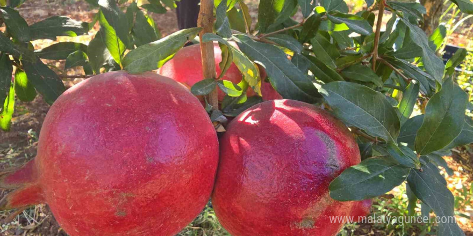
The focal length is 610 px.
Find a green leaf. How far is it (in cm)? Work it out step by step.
Location: (279, 70)
Opposite edges: (238, 35), (314, 101)
Apparent span = sqrt((314 - 238)^2 + (101 - 35)^2) = 101 px
True span ≈ 5.8 cm
Distance from the camera = focal length * true span / apparent span = 610 * 5.8 / 101 = 35.0 cm
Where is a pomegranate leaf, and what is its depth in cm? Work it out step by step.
Location: (368, 179)
Opposite edges: (330, 192), (410, 168)
Apparent span = sqrt((410 - 330)^2 + (192 - 168)^2) = 84 px
True span ≈ 4.4 cm
Distance from the camera = focal length * true span / apparent span = 610 * 4.4 / 84 = 32.0 cm
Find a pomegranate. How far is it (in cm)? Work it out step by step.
Location: (194, 72)
Opposite edges: (169, 60), (279, 95)
Apparent span = sqrt((279 - 169)^2 + (95 - 60)^2) = 115 px
True span ≈ 7.5 cm
Distance from the camera = focal length * true span / apparent span = 610 * 7.5 / 115 = 39.8 cm
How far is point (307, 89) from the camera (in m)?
0.353
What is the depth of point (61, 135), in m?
0.309
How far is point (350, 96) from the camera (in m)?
0.336
